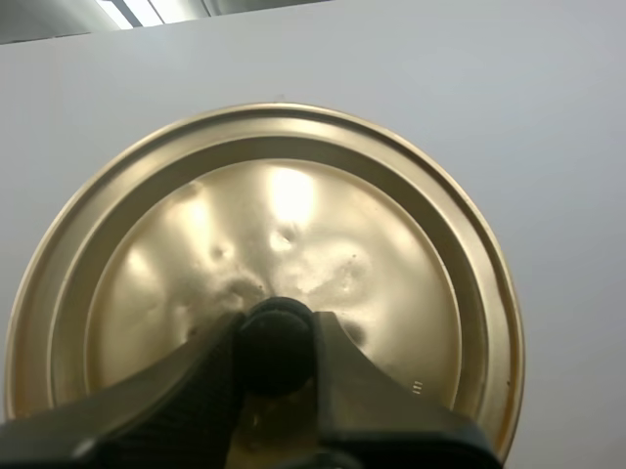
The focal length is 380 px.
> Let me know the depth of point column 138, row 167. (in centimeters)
15.4 centimeters or so.
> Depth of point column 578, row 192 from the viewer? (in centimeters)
Estimated at 28.1 centimeters.
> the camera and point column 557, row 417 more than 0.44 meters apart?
No.
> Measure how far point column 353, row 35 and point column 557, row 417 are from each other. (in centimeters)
33.0 centimeters
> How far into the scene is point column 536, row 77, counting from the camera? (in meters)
0.312 meters.
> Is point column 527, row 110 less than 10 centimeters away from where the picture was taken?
No.
